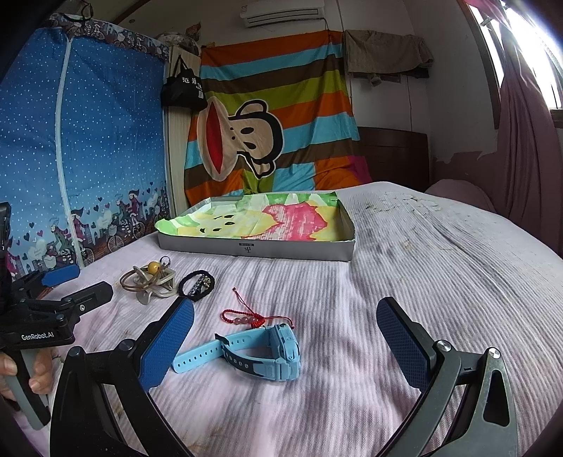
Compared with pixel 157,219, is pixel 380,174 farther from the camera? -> yes
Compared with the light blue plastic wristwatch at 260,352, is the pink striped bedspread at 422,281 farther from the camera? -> yes
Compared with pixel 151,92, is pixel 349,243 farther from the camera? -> no
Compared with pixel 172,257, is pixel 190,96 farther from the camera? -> yes
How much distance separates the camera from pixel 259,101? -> 148.4 cm
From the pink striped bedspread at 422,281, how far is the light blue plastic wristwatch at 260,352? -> 19.4 cm
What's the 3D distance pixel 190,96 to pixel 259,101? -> 58.9 cm
